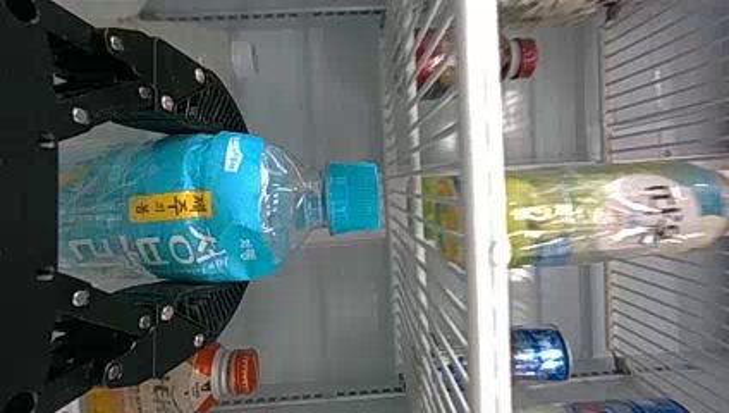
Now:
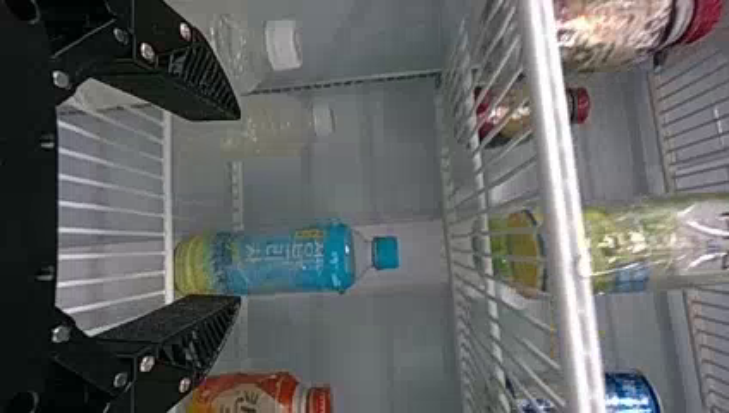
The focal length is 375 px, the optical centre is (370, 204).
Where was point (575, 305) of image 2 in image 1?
[487, 295]
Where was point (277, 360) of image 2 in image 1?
hidden
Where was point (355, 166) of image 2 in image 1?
[290, 111]
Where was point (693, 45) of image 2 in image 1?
[643, 2]
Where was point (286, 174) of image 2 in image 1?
hidden
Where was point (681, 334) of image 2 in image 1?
[598, 286]
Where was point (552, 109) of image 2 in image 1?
[481, 66]
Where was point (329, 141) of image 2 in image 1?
[260, 83]
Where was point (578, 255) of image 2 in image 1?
[494, 241]
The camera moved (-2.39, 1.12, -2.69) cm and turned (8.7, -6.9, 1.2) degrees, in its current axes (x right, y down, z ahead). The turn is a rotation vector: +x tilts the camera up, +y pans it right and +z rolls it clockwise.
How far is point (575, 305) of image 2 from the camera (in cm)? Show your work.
Match in image 1: (487, 295)
Lens distortion: small
With the camera's turn undone = (487, 295) rotated by (-8.7, 6.9, -1.2) degrees = (549, 361)
Parallax in y = 361 - 305 = 56 px
Pixels from centre = 361 - 204 = 157 px
Depth = (focal length * move down - pixels from centre * move ahead) / parallax = (375 * 1.12 - 157 * (-2.69)) / 56 = (420 - (-422.33)) / 56 = 842.33 / 56 = 15.0 cm
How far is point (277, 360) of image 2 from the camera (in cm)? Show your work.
Match in image 1: hidden, so can't triangulate
Depth: about 50.0 cm
